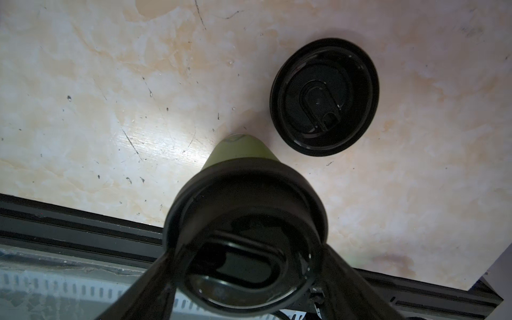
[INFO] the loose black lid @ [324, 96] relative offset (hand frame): right: 69 mm, up: 57 mm, forward: 111 mm
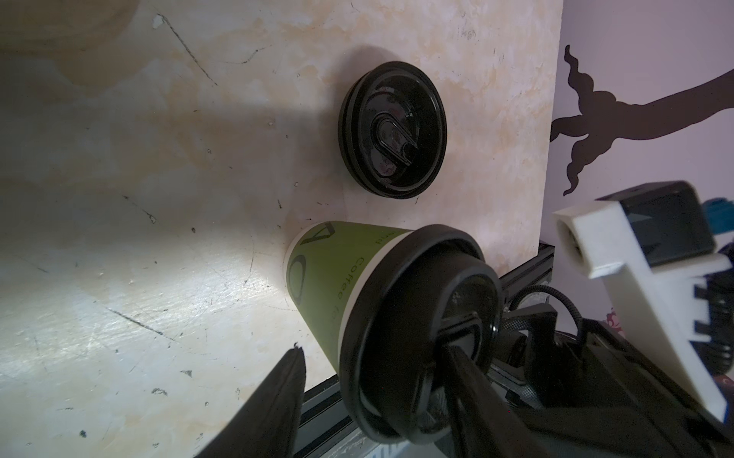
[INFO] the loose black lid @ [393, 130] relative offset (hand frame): right: 19 mm, up: 55 mm, forward: 150 mm
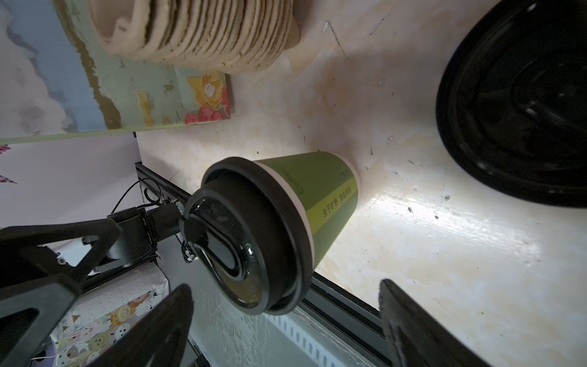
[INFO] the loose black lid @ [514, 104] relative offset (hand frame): right: 115 mm, up: 72 mm, forward: 47 mm
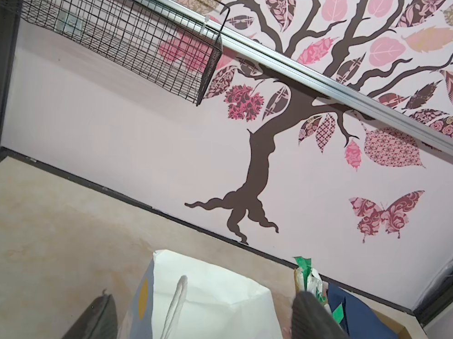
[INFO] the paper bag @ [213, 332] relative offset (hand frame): right: 15 mm, down: 229 mm, forward: 141 mm
